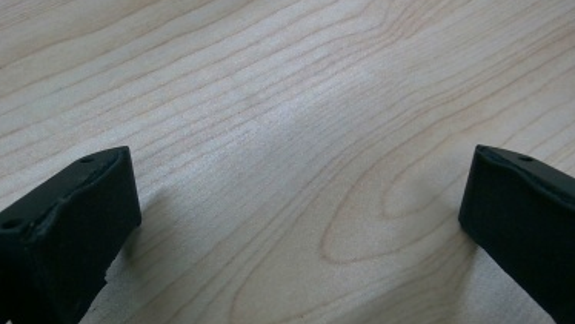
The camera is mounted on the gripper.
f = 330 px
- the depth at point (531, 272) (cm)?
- 7.0 cm.
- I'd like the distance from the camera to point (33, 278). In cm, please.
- 5.3 cm.
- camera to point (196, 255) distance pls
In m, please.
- 0.090 m.
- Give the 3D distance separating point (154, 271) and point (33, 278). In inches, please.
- 1.5 in.
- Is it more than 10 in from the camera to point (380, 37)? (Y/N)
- N.
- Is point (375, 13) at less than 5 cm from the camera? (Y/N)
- N.
